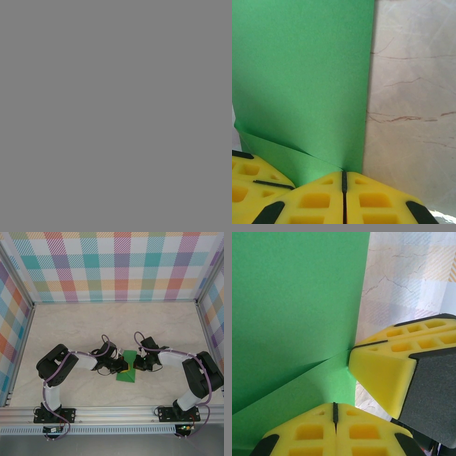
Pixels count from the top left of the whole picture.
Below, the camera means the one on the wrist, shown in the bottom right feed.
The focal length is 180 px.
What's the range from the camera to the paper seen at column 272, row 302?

2.3 inches

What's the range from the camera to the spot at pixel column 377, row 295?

5.1 inches

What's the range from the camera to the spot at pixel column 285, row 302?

2.5 inches

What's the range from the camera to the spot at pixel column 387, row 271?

5.2 inches

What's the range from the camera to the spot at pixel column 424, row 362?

3.2 inches

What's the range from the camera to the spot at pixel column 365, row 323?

5.0 inches

